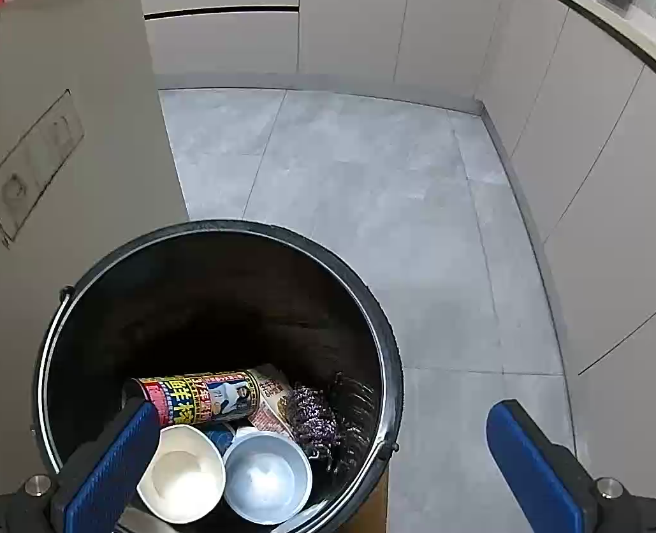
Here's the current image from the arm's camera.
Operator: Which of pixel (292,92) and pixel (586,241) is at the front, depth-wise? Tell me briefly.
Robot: Looks like pixel (586,241).
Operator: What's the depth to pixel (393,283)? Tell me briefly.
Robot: 3.6 ft or so.
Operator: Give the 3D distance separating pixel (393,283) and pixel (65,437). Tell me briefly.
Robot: approx 3.2 ft
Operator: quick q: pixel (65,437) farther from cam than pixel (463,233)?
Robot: no
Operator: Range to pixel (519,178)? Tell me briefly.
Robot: Roughly 4.3 ft from the viewpoint.
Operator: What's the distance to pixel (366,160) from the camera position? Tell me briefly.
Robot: 4.7 ft or so.
